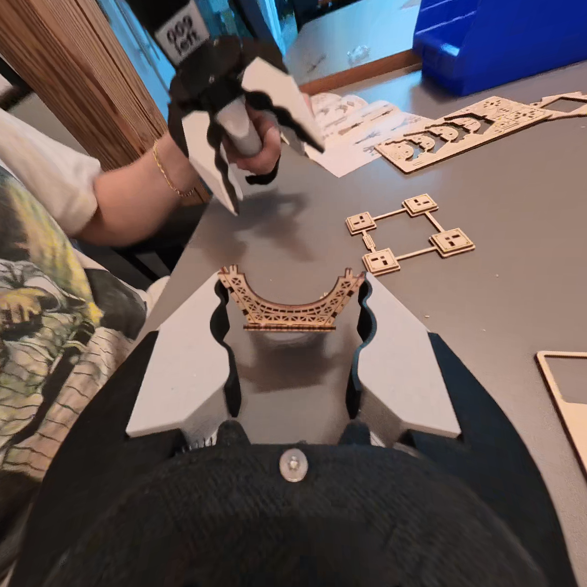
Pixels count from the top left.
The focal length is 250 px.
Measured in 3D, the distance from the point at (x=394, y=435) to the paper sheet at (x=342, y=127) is 44.9 centimetres.
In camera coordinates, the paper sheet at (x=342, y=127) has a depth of 39.2 centimetres.
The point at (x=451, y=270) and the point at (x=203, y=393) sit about 19.9 centimetres from each other.
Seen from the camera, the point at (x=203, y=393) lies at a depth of 6.7 centimetres.
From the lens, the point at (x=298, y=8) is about 231.3 centimetres away.
